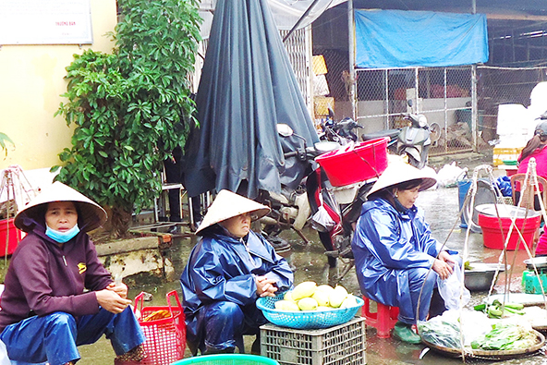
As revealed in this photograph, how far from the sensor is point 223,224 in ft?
16.1

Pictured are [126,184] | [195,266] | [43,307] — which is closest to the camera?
[43,307]

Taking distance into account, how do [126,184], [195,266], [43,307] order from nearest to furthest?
[43,307] < [195,266] < [126,184]

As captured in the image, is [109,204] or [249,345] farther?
[109,204]

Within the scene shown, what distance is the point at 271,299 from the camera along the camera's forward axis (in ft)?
15.9

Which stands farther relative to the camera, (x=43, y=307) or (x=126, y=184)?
(x=126, y=184)

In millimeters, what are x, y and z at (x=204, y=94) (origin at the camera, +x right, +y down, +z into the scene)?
(-650, -831, 7672)

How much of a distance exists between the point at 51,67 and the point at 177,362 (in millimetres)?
3729

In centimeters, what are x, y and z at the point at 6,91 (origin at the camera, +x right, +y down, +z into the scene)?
(-229, -78, 704)

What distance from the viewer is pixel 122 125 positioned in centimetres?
721

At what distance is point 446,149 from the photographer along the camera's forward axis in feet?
54.8

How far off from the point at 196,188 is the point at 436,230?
3079mm

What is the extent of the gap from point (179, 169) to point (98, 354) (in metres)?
2.75

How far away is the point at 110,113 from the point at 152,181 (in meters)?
0.70

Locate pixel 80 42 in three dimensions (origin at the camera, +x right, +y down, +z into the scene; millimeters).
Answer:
(-1745, -1263, 7432)

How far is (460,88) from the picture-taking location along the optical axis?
17.8 meters

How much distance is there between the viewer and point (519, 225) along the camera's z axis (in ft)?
26.2

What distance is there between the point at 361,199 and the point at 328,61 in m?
8.21

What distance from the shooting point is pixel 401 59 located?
14589 mm

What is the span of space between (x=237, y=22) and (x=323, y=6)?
3.60 m

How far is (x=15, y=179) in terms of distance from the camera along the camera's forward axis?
649cm

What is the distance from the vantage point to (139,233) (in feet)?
25.7

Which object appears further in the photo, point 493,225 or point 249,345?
point 493,225
